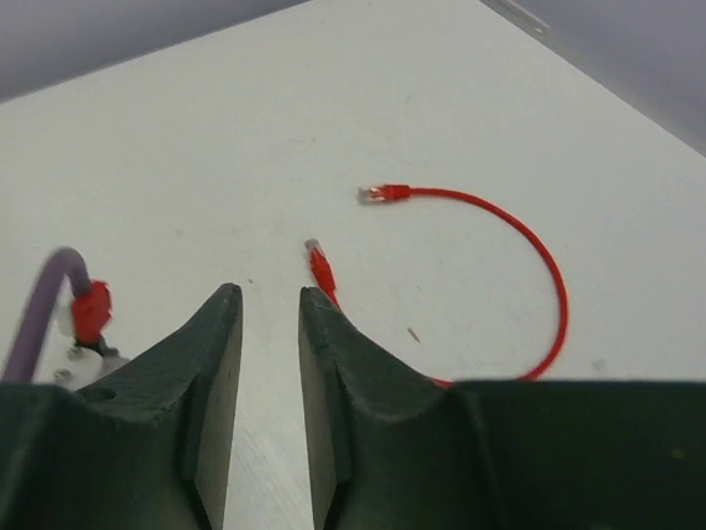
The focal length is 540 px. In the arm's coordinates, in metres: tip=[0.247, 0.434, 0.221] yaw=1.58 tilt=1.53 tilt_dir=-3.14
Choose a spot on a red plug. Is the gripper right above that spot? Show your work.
Red plug: at (93, 305)
Spot straight below the gripper: (267, 484)
Gap right in the picture ≈ -0.070 m
Gap up in the picture ≈ 0.032 m
Picture right, in the arm's axes = (cos(yaw), sin(yaw)) = (cos(1.58), sin(1.58)) = (-0.009, 1.000)
Picture up, in the arm's axes = (-sin(yaw), cos(yaw)) = (-1.000, -0.009)
Move = gap right × picture right + gap up × picture up = -0.070 × (-0.009, 1.000) + 0.032 × (-1.000, -0.009) = (-0.031, -0.070) m
New position = tip + move = (0.247, 0.434) + (-0.031, -0.070) = (0.216, 0.364) m
Length of the move = √((-0.031)² + (-0.070)²) = 0.077 m
Lined up (within 0.02 m)? 0.077 ≥ 0.02, so no
